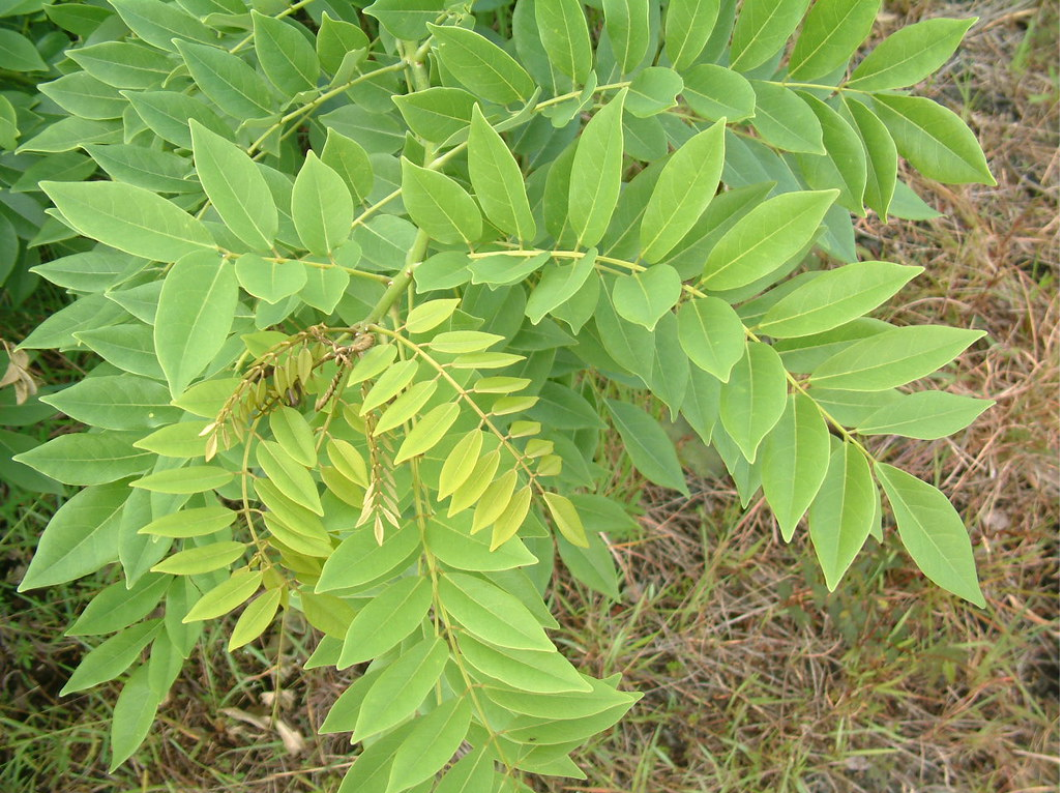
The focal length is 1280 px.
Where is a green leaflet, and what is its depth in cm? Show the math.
Location: (893, 356)
Edge pixels: (809, 380), (984, 333)
Size in the image = √((984 − 809)² + (380 − 333)²) = 181 px
True size ≈ 7.2 cm
Depth = focal length × true size ÷ size in the image = 1280 × 7.2 ÷ 181 = 50.9 cm
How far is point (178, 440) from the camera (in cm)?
51.4
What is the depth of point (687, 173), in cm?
48.5
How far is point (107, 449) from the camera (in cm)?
56.9
